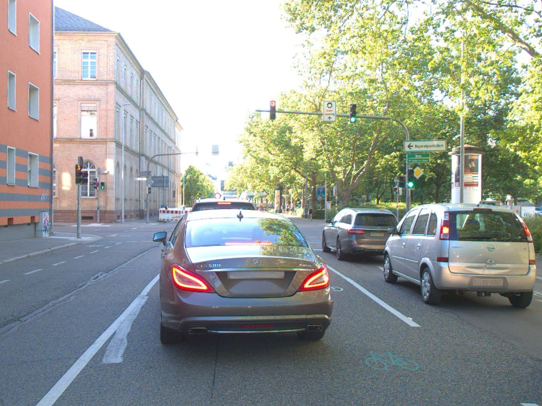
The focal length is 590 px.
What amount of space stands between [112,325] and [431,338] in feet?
12.9

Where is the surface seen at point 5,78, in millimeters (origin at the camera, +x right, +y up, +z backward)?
(-9761, 4374, -21191)

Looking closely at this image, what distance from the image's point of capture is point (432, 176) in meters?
59.6

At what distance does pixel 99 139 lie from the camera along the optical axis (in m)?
43.6

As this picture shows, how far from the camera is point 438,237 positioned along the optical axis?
9.51 meters

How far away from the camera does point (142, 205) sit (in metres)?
56.1

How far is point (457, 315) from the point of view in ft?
28.3

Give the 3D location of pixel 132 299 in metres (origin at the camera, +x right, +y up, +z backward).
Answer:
(-2.24, -1.49, -9.42)

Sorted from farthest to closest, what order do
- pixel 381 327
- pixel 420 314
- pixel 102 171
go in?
1. pixel 102 171
2. pixel 420 314
3. pixel 381 327

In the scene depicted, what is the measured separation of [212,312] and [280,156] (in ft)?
206

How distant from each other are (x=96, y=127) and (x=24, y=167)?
69.9 ft

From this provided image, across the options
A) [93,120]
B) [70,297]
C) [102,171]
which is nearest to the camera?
[70,297]

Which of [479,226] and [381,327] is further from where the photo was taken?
[479,226]

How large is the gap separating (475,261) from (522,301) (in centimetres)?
102

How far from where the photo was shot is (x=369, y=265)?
51.3ft

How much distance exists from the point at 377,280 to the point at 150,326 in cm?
622

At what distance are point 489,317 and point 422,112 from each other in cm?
4128

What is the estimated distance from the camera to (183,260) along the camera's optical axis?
5596 mm

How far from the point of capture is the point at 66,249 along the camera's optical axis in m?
20.5

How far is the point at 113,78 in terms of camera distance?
143 ft

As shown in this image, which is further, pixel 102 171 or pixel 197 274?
pixel 102 171

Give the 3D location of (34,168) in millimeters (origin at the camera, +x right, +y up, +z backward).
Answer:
(-10228, 1423, -25010)

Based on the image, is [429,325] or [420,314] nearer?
[429,325]
